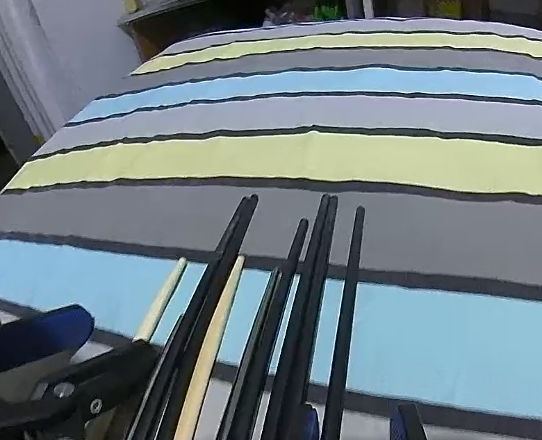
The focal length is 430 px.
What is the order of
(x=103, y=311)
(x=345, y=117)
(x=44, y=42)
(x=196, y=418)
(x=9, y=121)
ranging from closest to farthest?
1. (x=196, y=418)
2. (x=103, y=311)
3. (x=345, y=117)
4. (x=44, y=42)
5. (x=9, y=121)

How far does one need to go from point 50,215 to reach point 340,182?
8.08 inches

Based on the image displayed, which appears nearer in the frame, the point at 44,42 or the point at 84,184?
the point at 84,184

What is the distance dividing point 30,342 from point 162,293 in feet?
0.211

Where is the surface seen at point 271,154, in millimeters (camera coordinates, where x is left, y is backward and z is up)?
(1, -246, 38)

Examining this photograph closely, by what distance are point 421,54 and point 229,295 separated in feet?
0.861

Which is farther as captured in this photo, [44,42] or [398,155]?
[44,42]

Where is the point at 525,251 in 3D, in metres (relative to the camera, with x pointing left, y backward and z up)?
(-0.099, -0.146, -0.009)

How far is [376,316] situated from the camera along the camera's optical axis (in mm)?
144

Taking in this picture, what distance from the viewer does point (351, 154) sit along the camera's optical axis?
0.738 feet

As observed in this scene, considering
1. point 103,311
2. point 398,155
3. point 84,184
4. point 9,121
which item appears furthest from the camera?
point 9,121

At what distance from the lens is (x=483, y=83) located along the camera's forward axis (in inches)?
10.26

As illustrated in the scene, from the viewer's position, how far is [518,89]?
0.247 meters

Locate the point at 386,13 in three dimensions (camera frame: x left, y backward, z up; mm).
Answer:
(-307, -1151, 637)

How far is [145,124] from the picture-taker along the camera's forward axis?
0.340 m

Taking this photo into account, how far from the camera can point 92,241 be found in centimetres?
23.6

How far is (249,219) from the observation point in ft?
0.674

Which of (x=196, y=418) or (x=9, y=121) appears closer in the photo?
(x=196, y=418)

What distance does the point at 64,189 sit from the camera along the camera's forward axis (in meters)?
0.301

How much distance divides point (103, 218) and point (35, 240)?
0.203ft

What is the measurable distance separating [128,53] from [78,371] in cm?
136.8

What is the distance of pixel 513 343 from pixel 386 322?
0.147 ft

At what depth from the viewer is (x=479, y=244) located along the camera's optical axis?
6.11 inches
